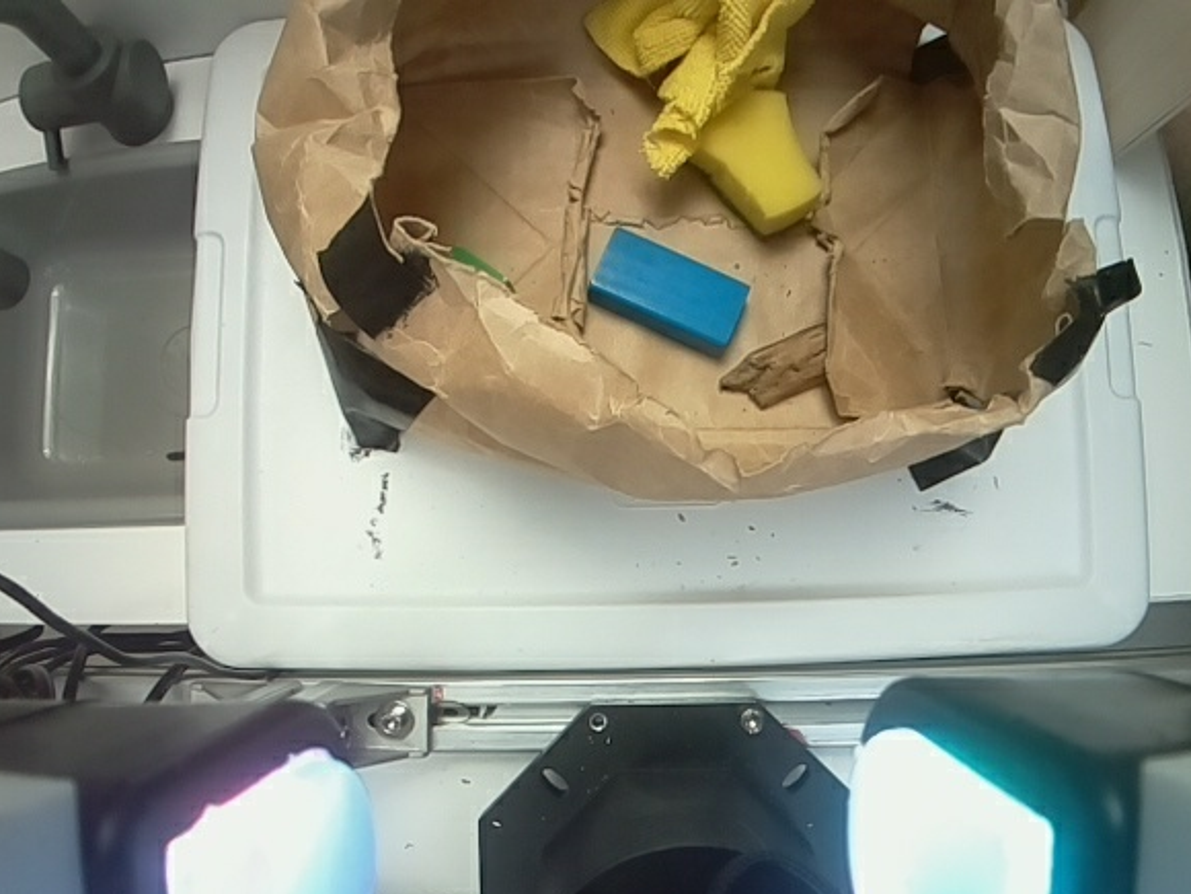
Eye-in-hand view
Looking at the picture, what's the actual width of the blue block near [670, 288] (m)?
0.032 m.
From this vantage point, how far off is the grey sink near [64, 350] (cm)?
38.8 cm.
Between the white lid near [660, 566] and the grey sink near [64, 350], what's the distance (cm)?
38.1 cm.
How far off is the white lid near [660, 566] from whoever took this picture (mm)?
280 mm.
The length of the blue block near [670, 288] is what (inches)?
2.4 in.
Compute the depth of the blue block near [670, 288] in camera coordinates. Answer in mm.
270 mm.
